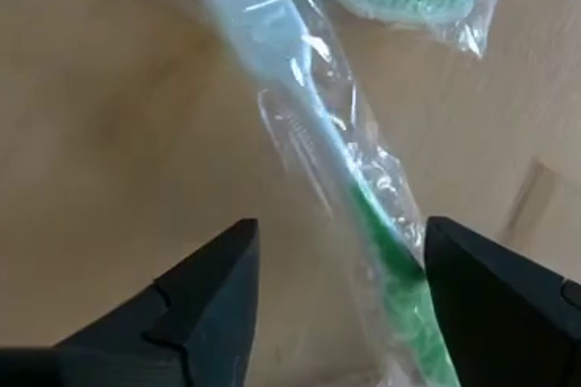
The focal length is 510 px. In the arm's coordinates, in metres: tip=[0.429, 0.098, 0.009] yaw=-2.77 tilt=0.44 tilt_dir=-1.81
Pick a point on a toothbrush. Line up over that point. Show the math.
Toothbrush: pixel (254, 10)
Going straight down, the gripper lands at: (337, 234)
Error right in the picture ≈ -0.022 m
Error up in the picture ≈ 0.049 m
Picture right, in the arm's axes = (cos(yaw), sin(yaw)) = (cos(-2.77), sin(-2.77)) = (-0.932, -0.363)
Picture up, in the arm's axes = (-sin(yaw), cos(yaw)) = (0.363, -0.932)
Move = error right · picture right + error up · picture up = -0.022 · (-0.932, -0.363) + 0.049 · (0.363, -0.932) = (0.038, -0.038) m
Goal = tip + move = (0.429, 0.098) + (0.038, -0.038) = (0.467, 0.060) m
Length of the move = √(0.038² + (-0.038)²) = 0.054 m
Lined up to begin with (within 0.02 m)? 0.054 ≥ 0.02, so no
